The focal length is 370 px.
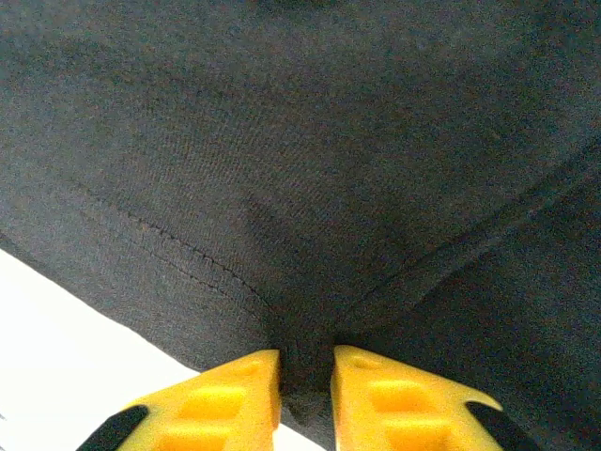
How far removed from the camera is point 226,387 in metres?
0.07

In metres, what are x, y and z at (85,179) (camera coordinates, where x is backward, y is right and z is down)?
(-0.096, -0.057, -0.012)

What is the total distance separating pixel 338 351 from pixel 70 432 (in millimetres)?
142

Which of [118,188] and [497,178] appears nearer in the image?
[497,178]

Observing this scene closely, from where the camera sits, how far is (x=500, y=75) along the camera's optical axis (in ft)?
0.22

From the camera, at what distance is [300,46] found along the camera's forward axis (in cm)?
7.3

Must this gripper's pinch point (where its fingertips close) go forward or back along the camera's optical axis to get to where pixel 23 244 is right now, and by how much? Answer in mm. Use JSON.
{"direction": "forward", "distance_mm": 19}

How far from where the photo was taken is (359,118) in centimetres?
7.4

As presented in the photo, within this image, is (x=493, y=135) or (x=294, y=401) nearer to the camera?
(x=493, y=135)

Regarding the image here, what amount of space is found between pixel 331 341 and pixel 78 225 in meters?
0.07

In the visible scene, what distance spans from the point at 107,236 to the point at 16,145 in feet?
0.12

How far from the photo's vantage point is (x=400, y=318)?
85 mm

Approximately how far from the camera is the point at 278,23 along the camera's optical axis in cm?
7.4

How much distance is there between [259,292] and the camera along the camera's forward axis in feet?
0.29

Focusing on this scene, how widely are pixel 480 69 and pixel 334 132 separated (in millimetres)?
29

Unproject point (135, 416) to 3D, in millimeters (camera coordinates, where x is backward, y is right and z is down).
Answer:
(-61, -28, 32)

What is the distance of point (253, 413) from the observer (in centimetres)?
6.1

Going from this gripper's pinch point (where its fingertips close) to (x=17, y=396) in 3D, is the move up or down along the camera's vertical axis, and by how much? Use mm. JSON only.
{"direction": "down", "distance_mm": 41}

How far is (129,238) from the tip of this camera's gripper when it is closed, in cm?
5.6

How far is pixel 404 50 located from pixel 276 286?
2.23 inches

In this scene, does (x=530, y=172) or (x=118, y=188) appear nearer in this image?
(x=530, y=172)

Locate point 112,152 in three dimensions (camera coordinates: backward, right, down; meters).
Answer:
(-0.090, -0.047, -0.018)

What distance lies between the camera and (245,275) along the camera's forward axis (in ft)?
0.29

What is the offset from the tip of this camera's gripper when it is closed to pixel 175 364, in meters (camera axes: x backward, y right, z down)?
(-0.022, -0.041, 0.008)
